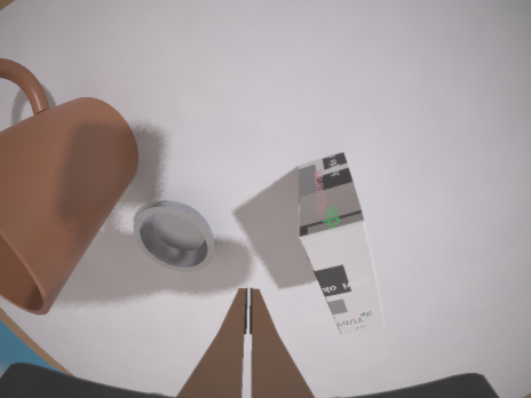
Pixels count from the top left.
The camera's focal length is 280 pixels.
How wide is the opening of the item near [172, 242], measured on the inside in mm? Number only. 44
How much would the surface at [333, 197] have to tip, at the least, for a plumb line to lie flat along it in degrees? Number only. 0
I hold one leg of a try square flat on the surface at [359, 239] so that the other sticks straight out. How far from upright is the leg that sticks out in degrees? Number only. 1
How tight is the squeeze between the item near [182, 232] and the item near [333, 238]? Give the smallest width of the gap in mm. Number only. 58
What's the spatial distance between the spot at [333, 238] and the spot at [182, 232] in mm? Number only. 108
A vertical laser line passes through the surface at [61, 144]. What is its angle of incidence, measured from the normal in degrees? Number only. 86
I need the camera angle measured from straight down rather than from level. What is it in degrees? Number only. 35
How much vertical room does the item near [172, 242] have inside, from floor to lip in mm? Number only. 11
